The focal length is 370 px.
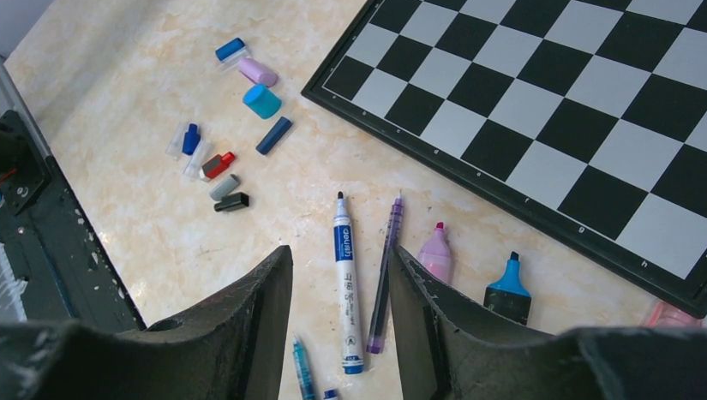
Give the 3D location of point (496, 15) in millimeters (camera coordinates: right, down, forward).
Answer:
(111, -143, 287)

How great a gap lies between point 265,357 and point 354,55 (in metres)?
0.289

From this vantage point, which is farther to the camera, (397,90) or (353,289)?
(397,90)

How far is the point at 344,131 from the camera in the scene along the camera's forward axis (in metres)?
0.334

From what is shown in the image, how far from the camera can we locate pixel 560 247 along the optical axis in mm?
243

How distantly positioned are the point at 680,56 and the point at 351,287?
0.261m

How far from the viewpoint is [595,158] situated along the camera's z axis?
23.3cm

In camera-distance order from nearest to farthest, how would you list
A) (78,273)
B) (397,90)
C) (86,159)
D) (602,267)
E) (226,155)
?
(602,267)
(397,90)
(226,155)
(78,273)
(86,159)

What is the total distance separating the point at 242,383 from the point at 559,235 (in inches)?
8.48

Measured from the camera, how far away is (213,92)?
16.34 inches

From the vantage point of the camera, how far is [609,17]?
0.835 ft

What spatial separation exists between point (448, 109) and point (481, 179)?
6.1 cm

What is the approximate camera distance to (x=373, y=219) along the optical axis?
299mm

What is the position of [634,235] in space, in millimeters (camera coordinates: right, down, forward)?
(163, 21, 213)

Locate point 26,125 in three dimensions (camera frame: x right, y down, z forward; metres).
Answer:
(-0.486, -0.111, 0.541)

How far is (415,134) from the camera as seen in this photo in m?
0.284

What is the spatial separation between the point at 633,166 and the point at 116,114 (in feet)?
1.792

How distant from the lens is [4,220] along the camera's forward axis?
485 millimetres

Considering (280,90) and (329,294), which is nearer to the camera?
(329,294)

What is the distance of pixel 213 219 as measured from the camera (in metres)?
0.361

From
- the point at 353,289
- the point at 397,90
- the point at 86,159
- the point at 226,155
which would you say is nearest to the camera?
the point at 353,289

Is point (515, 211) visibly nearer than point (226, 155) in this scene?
Yes

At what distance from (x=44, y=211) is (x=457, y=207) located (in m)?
0.510
